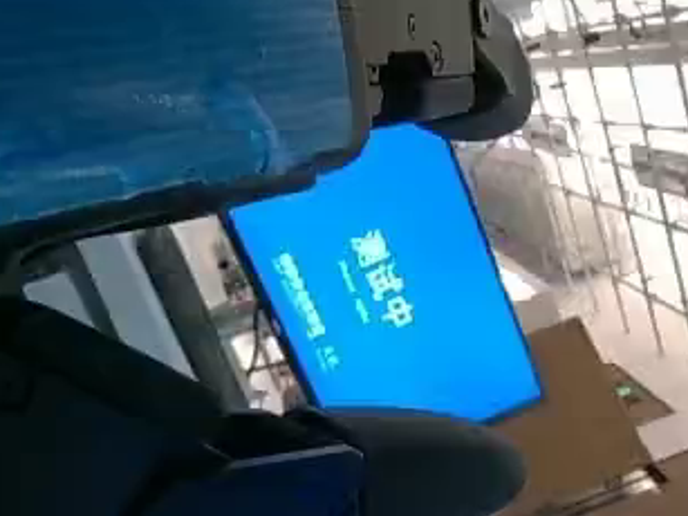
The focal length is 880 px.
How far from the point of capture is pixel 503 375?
1372mm

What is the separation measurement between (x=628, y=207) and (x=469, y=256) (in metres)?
4.376

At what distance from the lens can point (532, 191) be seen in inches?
244.14

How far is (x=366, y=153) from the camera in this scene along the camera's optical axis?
127.7cm

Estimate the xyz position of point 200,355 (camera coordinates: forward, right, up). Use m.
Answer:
(1.238, -0.201, -0.139)

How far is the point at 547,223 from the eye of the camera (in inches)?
242.93

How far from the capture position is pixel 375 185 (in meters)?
1.288

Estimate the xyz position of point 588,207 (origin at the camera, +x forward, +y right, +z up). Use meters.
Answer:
(6.018, 1.671, 0.337)

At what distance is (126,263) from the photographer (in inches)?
42.29

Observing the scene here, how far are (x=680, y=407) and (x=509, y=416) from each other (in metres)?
3.798

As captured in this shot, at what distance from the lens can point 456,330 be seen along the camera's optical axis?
1.350 m

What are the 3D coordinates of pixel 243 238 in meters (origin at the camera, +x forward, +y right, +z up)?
(1.279, -0.144, 0.025)

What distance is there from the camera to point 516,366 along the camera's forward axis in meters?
1.372

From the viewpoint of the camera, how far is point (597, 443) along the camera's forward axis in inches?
172.85
